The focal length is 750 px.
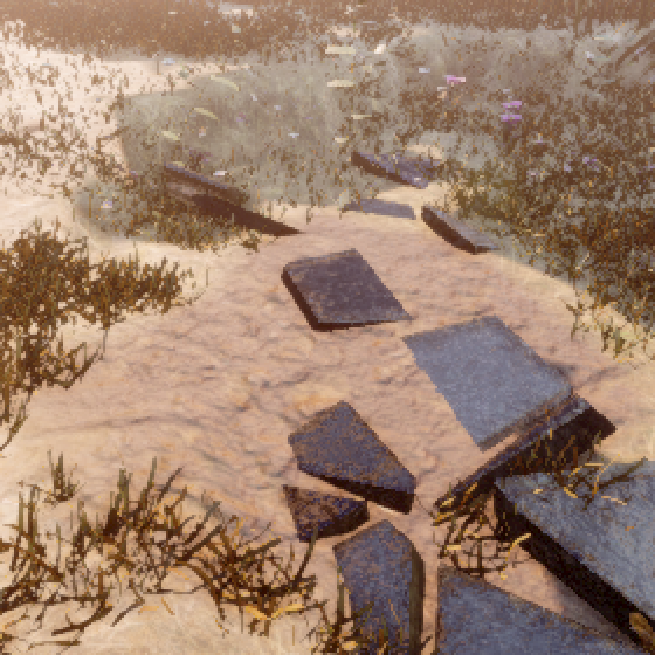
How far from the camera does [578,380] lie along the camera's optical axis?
7.25 m

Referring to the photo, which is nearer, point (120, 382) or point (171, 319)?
point (120, 382)

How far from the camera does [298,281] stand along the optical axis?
27.4 feet

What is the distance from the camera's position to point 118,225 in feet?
30.9

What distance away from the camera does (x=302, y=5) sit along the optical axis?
58.4 ft

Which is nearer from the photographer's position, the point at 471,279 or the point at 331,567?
the point at 331,567

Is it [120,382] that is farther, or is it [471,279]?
[471,279]

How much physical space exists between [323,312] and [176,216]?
3.29 metres

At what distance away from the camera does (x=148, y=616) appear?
4.40 metres

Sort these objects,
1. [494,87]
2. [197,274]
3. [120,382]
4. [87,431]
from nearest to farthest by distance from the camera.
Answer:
[87,431] < [120,382] < [197,274] < [494,87]

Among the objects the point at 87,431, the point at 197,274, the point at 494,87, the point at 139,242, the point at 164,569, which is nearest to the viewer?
the point at 164,569

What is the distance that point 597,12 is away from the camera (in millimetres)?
18093

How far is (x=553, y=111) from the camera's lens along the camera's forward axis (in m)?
14.1

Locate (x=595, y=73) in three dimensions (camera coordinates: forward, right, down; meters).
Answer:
(15.22, 5.14, -5.03)

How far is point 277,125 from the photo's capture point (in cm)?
1251

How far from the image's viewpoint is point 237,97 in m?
12.3

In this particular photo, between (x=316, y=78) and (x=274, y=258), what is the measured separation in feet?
17.2

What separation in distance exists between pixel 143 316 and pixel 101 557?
3.54 meters

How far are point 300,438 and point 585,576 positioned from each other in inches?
90.7

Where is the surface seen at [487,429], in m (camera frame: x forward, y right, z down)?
(6.53, 1.28, 0.83)

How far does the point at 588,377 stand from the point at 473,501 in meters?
2.48

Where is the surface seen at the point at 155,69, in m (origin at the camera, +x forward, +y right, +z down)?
(13.03, -3.16, -4.71)

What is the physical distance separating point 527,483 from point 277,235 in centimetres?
501
